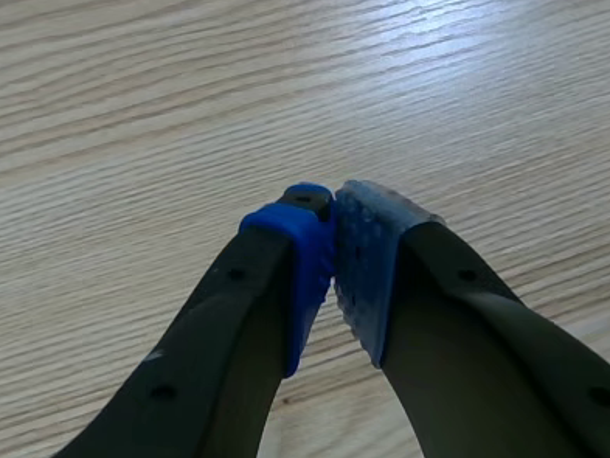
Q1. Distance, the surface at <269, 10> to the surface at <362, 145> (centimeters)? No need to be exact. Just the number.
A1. 5

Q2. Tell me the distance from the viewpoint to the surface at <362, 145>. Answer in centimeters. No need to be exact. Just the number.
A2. 18

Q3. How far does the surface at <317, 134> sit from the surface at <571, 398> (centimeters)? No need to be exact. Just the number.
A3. 13

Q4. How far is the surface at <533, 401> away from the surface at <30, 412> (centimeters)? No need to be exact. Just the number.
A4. 14

